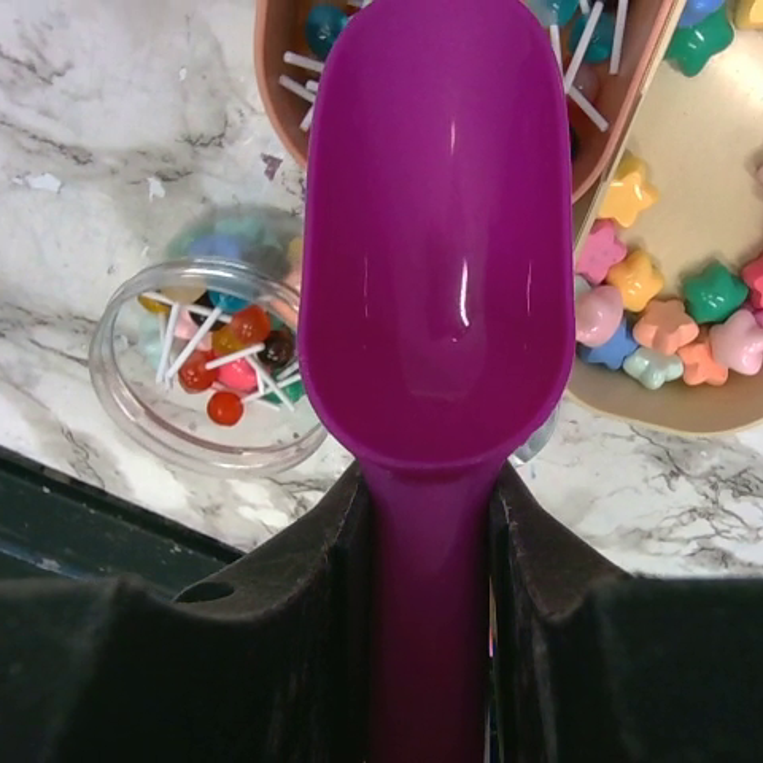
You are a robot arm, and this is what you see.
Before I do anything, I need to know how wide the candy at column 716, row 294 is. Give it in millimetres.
21 millimetres

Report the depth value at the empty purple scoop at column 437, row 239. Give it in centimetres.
15.1 centimetres

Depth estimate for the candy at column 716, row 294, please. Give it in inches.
9.1 inches

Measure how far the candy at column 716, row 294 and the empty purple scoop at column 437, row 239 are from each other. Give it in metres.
0.128 metres

